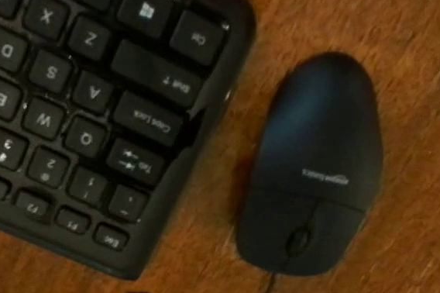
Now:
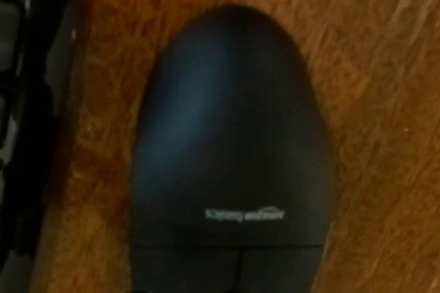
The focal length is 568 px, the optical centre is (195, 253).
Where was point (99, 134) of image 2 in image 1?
[239, 115]
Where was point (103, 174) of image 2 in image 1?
[234, 141]
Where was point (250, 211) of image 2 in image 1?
[329, 175]
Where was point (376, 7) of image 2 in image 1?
[425, 71]
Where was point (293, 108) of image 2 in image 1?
[365, 120]
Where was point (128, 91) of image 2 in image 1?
[264, 92]
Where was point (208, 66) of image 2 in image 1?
[320, 85]
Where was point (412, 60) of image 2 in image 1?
out of view
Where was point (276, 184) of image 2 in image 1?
[347, 162]
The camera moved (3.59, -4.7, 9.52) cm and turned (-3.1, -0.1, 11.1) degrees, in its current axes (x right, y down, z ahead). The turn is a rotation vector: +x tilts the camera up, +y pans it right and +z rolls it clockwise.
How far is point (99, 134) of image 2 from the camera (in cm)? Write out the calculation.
In image 1: (239, 115)
Lens distortion: small
Without the rotation = (239, 115) rotated by (3.1, 0.1, -11.1) degrees = (210, 76)
Shift in x = 210 - 99 = 111 px
Pixels from centre = 210 - 195 = 15 px
Depth = (focal length * move right - pixels from centre * move ahead) / shift = (568 * 3.59 - 15 * 9.52) / 111 = (2039.12 - 142.8) / 111 = 1896.32 / 111 = 17.1 cm
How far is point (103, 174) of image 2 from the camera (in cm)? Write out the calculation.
In image 1: (234, 141)
Lens distortion: small
Without the rotation = (234, 141) rotated by (3.1, 0.1, -11.1) degrees = (210, 103)
Shift in x = 210 - 103 = 107 px
Pixels from centre = 210 - 195 = 15 px
Depth = (focal length * move right - pixels from centre * move ahead) / shift = (568 * 3.59 - 15 * 9.52) / 107 = (2039.12 - 142.8) / 107 = 1896.32 / 107 = 17.7 cm
